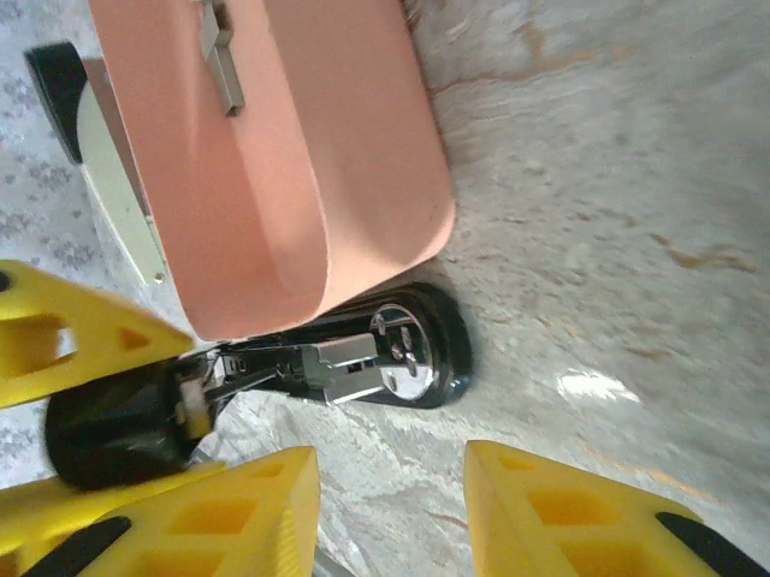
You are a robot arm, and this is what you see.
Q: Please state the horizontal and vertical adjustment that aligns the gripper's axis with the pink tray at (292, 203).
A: 38 millimeters left / 23 millimeters up
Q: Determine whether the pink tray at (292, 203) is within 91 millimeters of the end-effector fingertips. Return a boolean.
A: False
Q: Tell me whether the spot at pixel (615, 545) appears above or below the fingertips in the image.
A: Below
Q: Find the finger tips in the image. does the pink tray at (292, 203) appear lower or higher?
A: Higher
